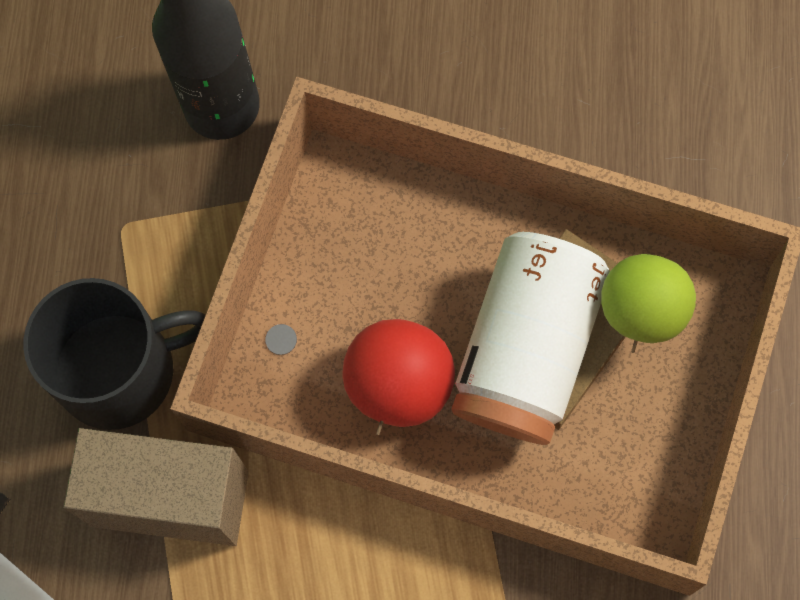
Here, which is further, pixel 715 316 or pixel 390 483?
pixel 715 316

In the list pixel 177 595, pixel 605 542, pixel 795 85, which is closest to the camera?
pixel 605 542

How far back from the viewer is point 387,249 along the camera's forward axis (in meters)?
1.214

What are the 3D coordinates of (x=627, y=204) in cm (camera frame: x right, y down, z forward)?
(16.5, -6.9, 117.4)

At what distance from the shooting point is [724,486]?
1085mm

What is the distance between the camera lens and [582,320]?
3.645 feet

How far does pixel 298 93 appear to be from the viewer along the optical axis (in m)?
1.173

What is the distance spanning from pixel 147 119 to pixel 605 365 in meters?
0.400

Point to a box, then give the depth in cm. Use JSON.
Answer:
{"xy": [157, 487], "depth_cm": 107.7}

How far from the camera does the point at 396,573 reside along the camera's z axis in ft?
3.772

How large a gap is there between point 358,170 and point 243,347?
162 mm

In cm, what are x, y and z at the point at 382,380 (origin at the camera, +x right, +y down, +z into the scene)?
(-1.2, 5.5, 110.8)

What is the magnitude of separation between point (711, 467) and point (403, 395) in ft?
0.768

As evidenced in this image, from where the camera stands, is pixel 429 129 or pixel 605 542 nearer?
pixel 605 542

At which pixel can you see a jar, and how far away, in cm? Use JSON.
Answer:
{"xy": [530, 337], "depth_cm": 109.6}

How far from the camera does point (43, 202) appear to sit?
1.237m

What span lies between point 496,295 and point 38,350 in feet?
1.064

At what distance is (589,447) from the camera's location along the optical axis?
3.832 feet

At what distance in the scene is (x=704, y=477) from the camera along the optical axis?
116.0 centimetres
